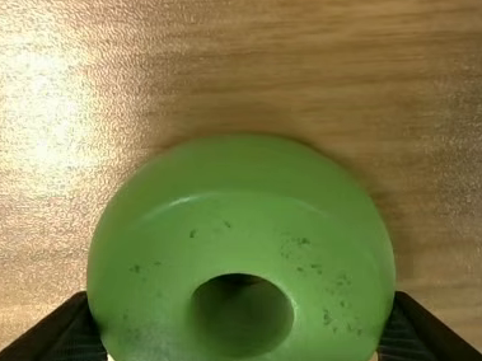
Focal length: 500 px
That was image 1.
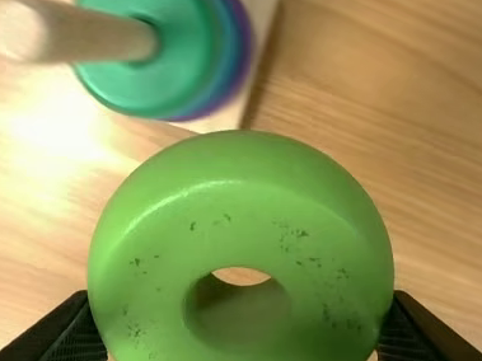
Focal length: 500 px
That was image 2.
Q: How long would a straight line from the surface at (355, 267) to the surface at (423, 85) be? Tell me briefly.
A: Somewhere around 216 millimeters.
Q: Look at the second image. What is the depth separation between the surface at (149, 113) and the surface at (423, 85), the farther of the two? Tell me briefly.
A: I'd say 80 millimeters.
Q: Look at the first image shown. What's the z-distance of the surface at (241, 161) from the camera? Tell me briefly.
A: 79 millimeters or so.
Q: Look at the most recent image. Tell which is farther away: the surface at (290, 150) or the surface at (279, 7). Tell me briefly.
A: That's the surface at (279, 7).
